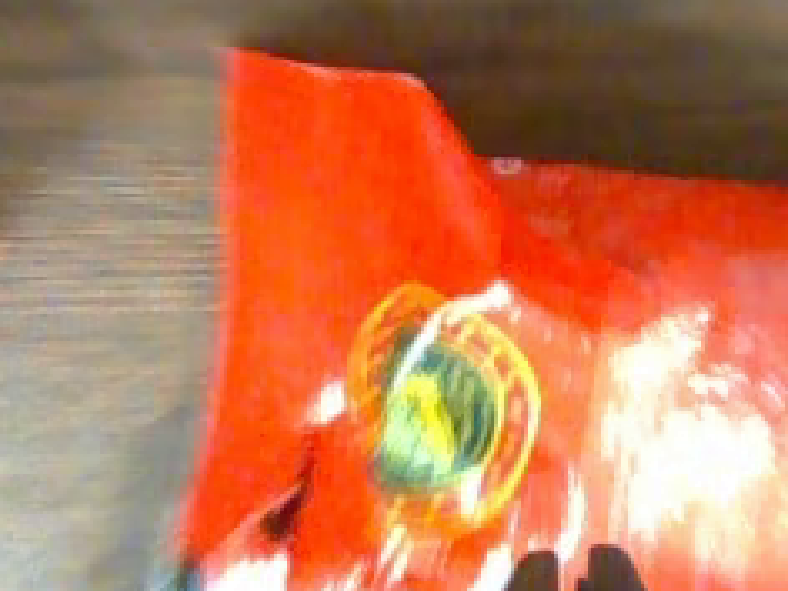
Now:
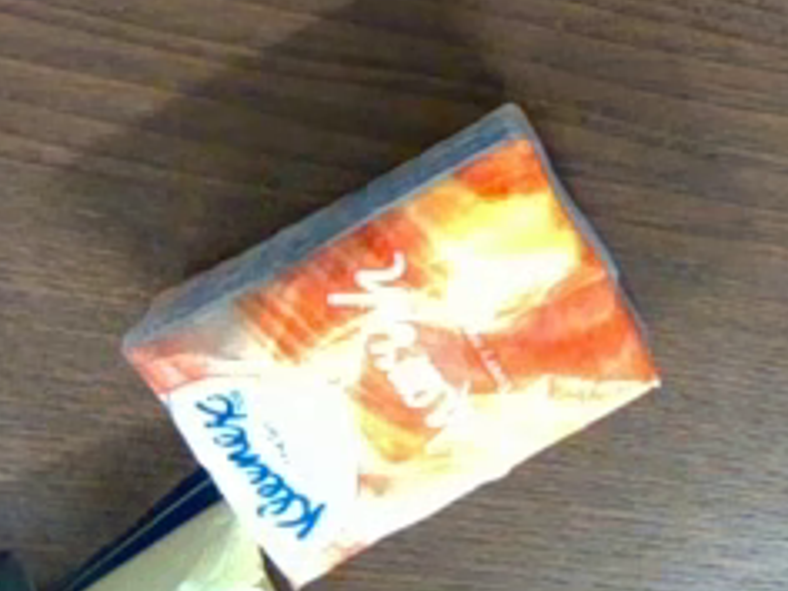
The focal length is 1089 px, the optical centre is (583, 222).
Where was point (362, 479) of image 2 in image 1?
out of view
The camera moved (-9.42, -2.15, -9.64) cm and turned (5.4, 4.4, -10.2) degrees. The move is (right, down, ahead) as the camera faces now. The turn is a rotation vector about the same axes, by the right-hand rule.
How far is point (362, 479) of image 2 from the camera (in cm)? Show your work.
In image 1: out of view, so can't triangulate
Depth ≈ 18.0 cm
